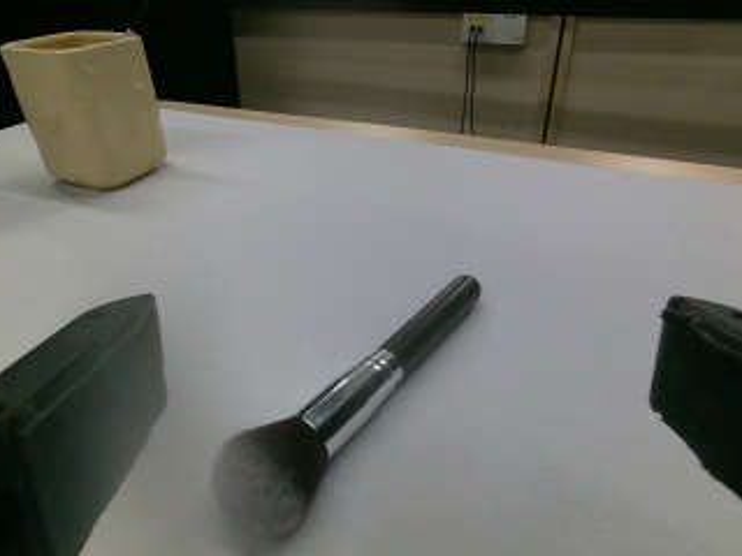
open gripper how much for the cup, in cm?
around 9.8 centimetres
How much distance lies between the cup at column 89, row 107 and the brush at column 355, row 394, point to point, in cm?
around 31.7 centimetres
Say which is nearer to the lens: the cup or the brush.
the brush
